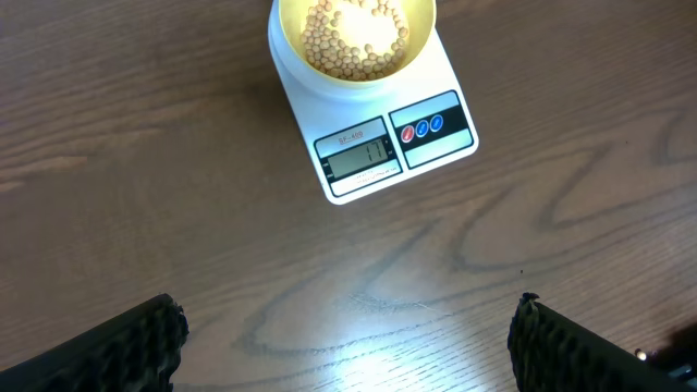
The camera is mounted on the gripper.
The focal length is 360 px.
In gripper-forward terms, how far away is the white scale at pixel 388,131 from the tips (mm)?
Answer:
245 mm.
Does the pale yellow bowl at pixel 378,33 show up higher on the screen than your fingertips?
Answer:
Yep.
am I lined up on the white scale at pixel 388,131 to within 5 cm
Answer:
Yep.
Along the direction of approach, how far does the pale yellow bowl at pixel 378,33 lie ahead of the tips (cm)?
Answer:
26.7 cm.
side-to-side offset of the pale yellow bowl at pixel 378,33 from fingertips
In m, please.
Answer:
0.024 m to the right.
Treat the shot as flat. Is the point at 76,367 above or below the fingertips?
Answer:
Below.
